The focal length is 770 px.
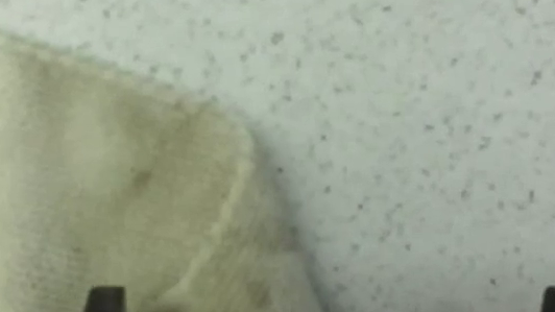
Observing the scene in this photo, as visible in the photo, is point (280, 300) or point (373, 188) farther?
point (373, 188)

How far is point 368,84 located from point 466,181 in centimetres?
3.3

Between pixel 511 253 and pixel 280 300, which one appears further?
pixel 511 253

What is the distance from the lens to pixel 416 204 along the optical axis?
0.185 m

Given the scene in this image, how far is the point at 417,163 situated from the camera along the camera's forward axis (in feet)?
0.608

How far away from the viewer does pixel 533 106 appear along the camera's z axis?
193 millimetres

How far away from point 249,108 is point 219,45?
0.016m

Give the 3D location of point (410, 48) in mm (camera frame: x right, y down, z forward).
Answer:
(30, -25, 185)

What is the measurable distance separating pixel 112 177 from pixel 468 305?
9.1 centimetres

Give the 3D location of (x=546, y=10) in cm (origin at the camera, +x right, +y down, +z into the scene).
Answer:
(6.3, -3.4, 19.4)

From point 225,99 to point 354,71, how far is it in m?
0.031

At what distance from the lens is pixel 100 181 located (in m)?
0.164

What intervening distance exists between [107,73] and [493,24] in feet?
0.300

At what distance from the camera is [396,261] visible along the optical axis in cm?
18.4

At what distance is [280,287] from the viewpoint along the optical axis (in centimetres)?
15.6

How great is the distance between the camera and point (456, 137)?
0.188 meters

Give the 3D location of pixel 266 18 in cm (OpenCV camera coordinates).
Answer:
(-0.3, -3.1, 17.6)

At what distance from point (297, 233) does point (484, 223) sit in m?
0.046

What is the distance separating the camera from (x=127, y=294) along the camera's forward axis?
16.3 cm

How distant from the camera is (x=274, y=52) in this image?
0.177 m

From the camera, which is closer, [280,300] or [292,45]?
[280,300]
